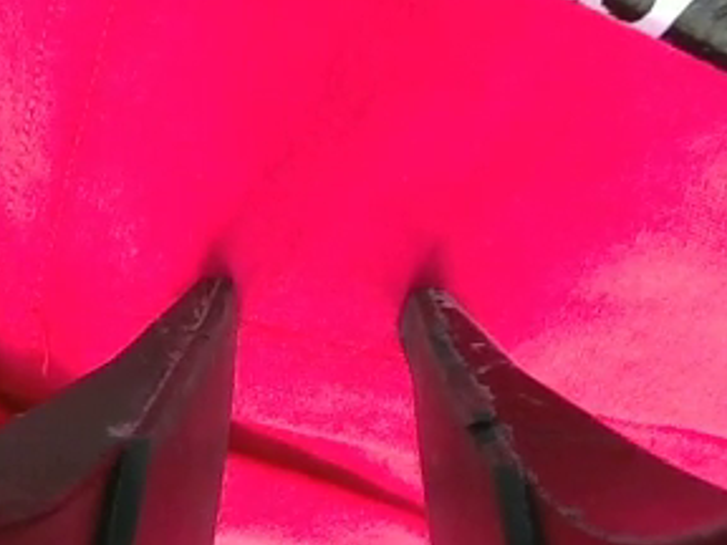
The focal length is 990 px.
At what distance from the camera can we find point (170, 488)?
10.3cm

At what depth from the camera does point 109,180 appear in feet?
0.446

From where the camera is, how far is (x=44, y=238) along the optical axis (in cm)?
14.0

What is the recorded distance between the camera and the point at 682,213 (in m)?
0.144

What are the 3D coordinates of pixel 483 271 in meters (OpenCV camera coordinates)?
(0.018, 0.000, 0.150)

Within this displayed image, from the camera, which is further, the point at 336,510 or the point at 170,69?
the point at 336,510

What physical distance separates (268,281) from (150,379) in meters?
0.045

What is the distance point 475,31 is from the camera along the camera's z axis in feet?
0.416

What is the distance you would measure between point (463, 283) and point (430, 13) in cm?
4.4

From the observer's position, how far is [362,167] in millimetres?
138

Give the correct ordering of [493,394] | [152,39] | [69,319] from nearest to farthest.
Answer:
[493,394], [152,39], [69,319]

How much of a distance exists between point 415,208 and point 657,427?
62mm

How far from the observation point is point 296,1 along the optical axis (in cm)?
12.3

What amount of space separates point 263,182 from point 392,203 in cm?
1.9

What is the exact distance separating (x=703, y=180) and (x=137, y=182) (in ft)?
0.263

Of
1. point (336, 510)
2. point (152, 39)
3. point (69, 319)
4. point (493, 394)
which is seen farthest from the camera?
point (336, 510)

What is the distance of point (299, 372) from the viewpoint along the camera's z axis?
0.158 metres

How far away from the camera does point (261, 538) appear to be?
0.180 metres

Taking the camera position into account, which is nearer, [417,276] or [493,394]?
[493,394]

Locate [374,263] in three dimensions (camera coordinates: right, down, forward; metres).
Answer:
(0.002, -0.002, 0.148)

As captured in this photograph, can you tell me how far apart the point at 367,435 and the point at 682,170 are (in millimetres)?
66

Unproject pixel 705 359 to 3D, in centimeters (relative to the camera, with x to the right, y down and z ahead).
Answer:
(5.5, 1.4, 16.1)

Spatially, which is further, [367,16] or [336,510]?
[336,510]
